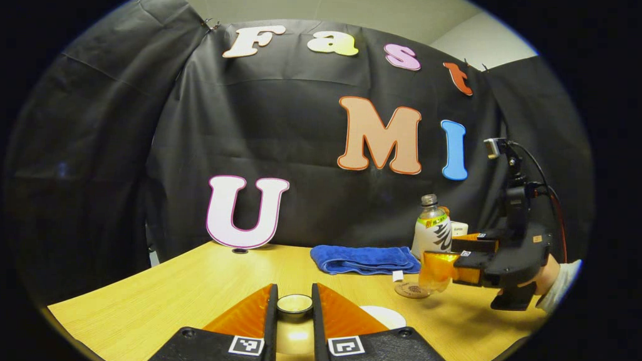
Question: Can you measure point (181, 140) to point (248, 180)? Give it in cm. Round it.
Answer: The distance separating point (181, 140) and point (248, 180) is roughly 32 cm.

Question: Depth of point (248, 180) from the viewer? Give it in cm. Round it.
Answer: Point (248, 180) sits 71 cm from the camera.

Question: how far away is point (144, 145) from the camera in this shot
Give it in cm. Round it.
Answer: The distance from the camera to point (144, 145) comes out to 49 cm.

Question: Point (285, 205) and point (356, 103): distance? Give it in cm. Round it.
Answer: As the crow flies, point (285, 205) to point (356, 103) is 52 cm.

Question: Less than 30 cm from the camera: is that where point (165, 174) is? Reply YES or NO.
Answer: NO

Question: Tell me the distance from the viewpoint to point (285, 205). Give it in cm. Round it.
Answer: The camera sees point (285, 205) at a depth of 70 cm.

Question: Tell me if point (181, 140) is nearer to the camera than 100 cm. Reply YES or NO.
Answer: YES

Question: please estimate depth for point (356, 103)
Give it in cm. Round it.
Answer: The depth of point (356, 103) is 73 cm.

